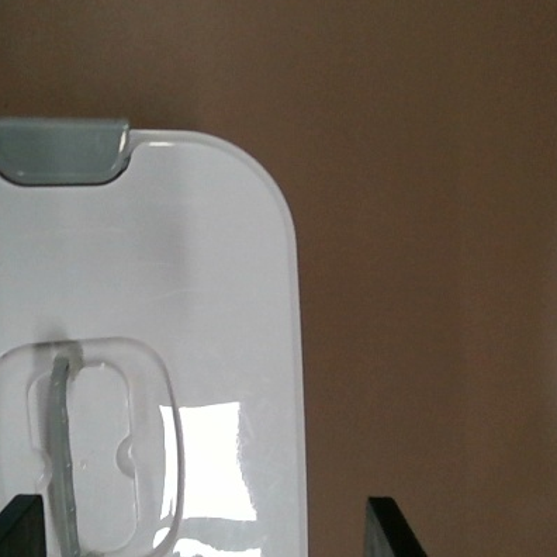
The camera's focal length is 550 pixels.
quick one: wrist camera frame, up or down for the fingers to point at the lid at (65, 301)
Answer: up
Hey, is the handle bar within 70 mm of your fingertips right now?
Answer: no
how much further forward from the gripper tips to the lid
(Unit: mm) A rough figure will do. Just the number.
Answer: 108
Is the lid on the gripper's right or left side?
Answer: left
